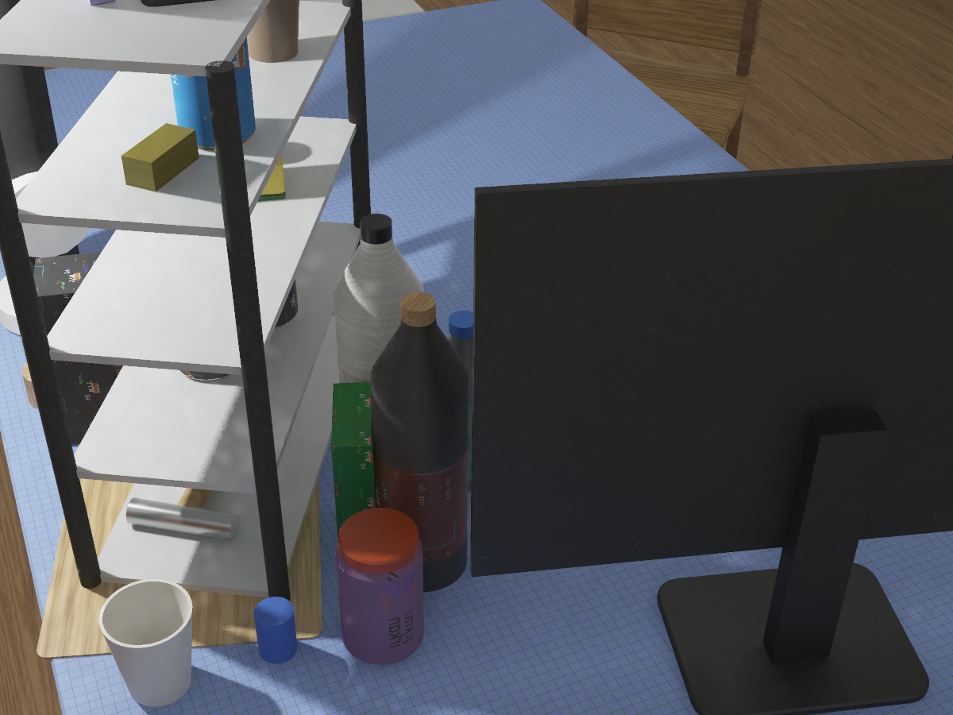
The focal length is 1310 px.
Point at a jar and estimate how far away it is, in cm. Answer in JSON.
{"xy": [380, 585], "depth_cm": 113.5}
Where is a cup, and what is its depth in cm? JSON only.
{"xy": [148, 624], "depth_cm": 118.1}
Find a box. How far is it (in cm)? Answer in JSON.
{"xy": [353, 450], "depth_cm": 119.3}
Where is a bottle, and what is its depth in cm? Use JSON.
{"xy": [423, 437], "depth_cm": 115.9}
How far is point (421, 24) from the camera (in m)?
2.397
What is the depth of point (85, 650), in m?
1.211
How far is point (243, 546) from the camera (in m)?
1.308
